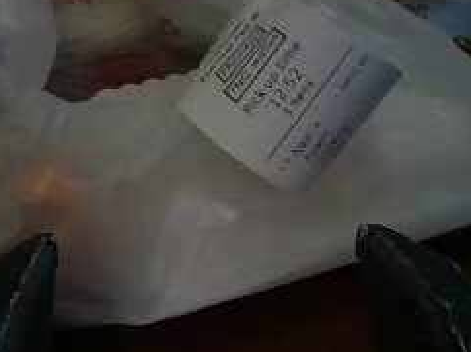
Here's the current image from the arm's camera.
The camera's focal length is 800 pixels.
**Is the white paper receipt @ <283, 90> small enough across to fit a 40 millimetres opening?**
No.

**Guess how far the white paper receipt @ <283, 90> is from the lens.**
Around 25.2 centimetres.

